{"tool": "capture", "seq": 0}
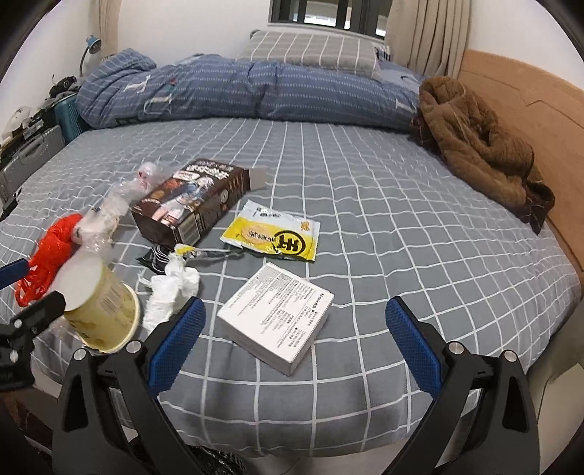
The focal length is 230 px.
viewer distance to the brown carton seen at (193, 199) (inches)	9.6
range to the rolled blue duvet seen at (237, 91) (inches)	24.6
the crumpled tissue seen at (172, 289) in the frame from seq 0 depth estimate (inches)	6.7
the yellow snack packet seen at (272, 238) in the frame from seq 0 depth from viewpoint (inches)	10.8
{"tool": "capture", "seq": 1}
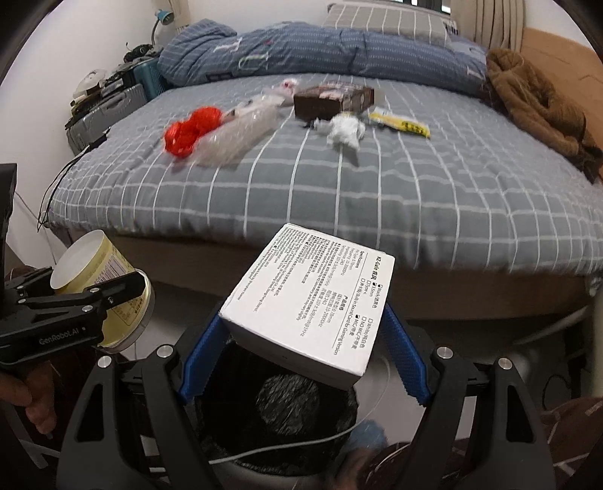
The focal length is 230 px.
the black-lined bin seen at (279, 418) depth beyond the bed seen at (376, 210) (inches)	9.5
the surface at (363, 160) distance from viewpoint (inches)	10.0
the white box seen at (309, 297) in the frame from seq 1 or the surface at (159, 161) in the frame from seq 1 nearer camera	white box seen at (309, 297) in the frame from seq 1
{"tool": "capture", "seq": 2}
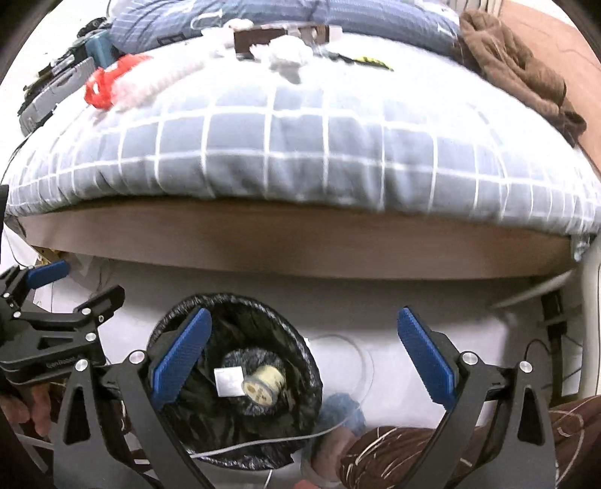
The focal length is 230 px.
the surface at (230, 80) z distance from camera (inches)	6.5
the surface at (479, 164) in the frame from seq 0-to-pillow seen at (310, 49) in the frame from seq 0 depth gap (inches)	8.7
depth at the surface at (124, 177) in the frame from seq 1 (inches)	11.8
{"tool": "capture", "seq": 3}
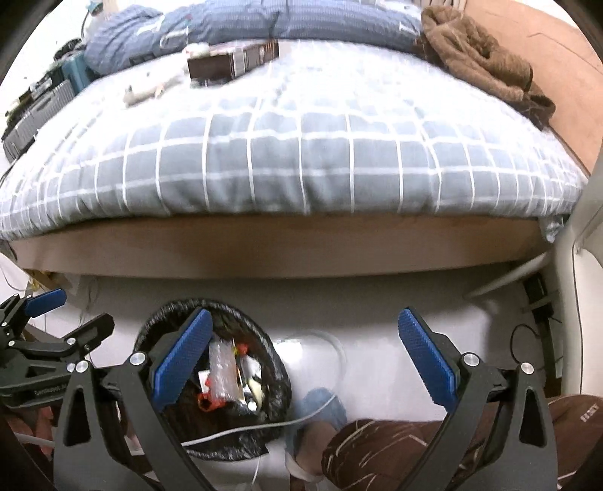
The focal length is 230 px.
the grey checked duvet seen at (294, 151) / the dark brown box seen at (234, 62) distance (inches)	8.3
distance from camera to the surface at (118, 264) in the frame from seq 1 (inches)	5.1
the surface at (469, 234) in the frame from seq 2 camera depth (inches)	9.5
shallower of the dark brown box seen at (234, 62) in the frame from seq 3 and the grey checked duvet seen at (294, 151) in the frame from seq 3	grey checked duvet
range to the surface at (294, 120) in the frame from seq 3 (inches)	7.9
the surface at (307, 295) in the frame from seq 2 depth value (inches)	23.3
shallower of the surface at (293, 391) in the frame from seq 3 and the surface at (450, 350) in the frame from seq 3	surface at (450, 350) in the frame from seq 3
